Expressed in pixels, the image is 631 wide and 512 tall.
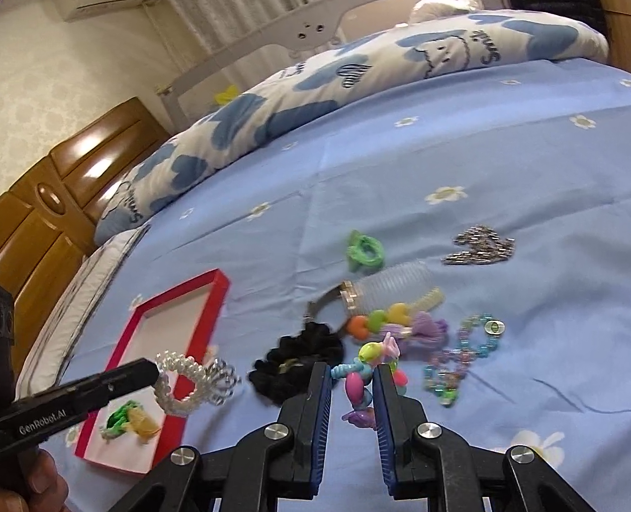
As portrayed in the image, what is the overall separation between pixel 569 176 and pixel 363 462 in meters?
0.366

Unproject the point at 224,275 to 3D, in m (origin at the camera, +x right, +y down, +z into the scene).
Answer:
(-0.126, 0.025, 0.420)

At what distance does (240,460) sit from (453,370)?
168 mm

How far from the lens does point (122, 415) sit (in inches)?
11.75

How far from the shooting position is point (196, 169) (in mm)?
947

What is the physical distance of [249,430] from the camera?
0.223m

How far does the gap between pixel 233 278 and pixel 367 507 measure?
13.54 inches

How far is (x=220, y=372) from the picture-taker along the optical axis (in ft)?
0.740

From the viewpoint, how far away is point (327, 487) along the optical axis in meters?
0.160

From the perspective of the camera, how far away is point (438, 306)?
0.235m

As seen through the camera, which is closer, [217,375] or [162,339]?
[217,375]

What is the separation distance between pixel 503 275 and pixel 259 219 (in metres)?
0.399

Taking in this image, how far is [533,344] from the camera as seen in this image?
16.7cm

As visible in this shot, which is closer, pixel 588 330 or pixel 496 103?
pixel 588 330

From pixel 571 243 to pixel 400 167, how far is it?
0.918 feet

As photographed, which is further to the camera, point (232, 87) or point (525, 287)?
point (232, 87)

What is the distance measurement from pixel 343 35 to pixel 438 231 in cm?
145.8

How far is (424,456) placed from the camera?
6.6 cm

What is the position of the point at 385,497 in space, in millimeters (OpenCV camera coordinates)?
(38, 141, 138)

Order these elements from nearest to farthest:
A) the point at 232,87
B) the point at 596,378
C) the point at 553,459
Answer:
1. the point at 553,459
2. the point at 596,378
3. the point at 232,87

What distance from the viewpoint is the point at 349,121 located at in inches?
28.35

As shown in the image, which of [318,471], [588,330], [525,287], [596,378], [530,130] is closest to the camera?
[318,471]

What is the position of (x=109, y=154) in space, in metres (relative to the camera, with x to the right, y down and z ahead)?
(-1.062, -0.547, 1.277)
